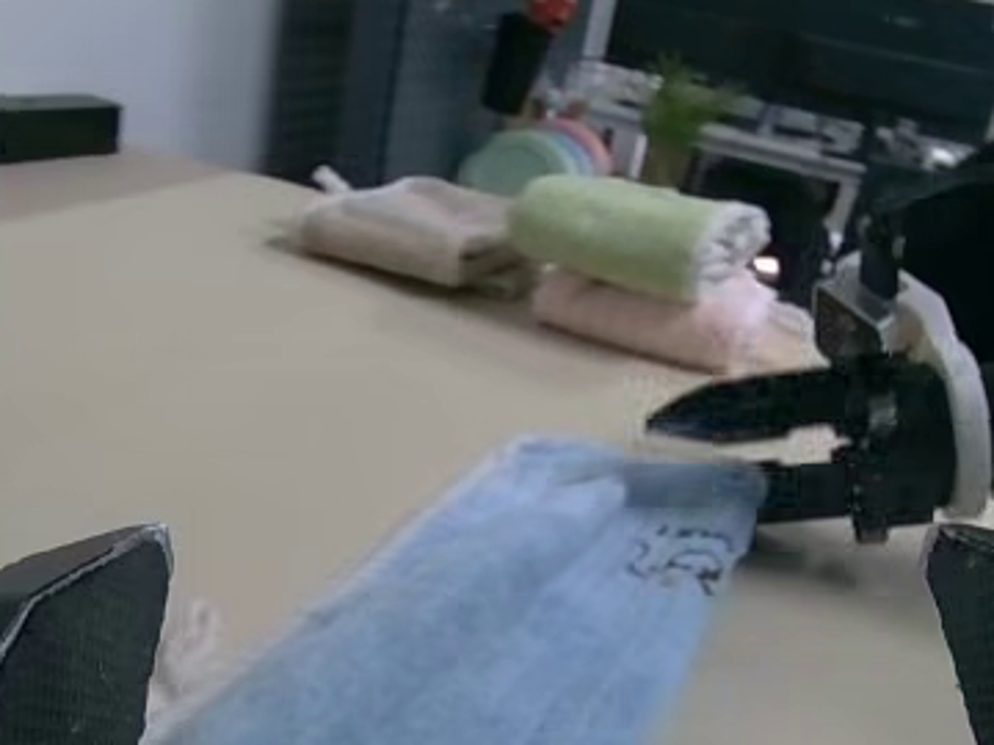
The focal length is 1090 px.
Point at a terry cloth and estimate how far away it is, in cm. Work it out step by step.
Location: (708, 338)
Edges: (536, 318), (765, 325)
Size in the image = sqrt((765 - 536)^2 + (325 - 318)^2) = 229 px
Real size: about 13.7 cm
Distance = focal length * real size / size in the image = 1090 * 13.7 / 229 = 65.2 cm
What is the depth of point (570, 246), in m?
0.612
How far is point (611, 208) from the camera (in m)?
0.615
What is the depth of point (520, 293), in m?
0.685
